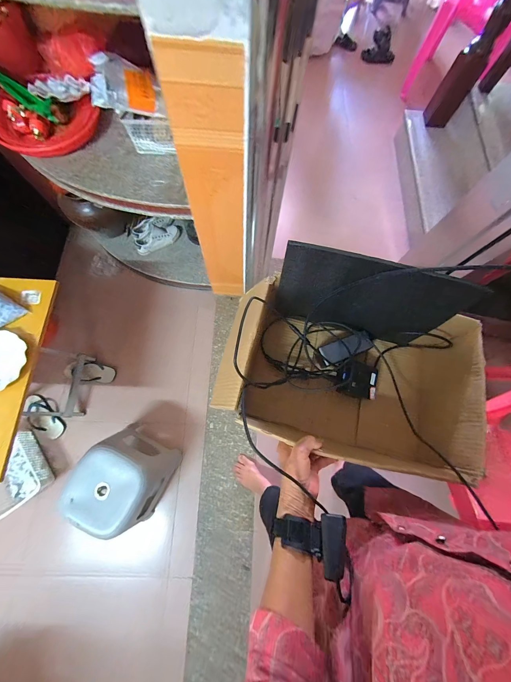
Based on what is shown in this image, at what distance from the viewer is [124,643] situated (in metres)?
1.14

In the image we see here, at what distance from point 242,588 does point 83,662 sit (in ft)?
2.31

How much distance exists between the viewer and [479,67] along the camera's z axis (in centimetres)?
124.5

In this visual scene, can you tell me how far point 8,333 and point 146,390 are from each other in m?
0.60

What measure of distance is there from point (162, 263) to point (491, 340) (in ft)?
6.11

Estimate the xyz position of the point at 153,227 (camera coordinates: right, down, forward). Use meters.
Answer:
(-0.543, -0.602, 1.320)

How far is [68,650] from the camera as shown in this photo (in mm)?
1028

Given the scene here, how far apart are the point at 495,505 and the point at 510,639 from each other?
82.9 centimetres

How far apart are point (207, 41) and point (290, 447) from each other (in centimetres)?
71.7

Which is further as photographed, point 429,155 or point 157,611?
point 429,155

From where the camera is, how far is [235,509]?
1116 millimetres

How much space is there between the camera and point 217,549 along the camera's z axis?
1.08m

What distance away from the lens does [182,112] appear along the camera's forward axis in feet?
1.75

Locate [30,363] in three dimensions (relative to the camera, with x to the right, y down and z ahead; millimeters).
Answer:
(-679, 70, 751)

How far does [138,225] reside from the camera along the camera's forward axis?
4.304 ft

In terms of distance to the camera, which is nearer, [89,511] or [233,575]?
[89,511]

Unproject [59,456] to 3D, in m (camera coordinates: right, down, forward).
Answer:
(-0.891, 0.526, 1.125)

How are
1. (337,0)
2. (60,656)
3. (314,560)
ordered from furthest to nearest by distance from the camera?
(337,0), (60,656), (314,560)

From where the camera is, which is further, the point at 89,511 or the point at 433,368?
the point at 89,511

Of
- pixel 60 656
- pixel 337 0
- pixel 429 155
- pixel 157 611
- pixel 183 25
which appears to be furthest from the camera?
pixel 337 0

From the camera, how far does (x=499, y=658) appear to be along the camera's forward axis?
0.13m

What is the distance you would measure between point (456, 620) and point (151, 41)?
81.5 centimetres

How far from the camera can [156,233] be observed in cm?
132.7
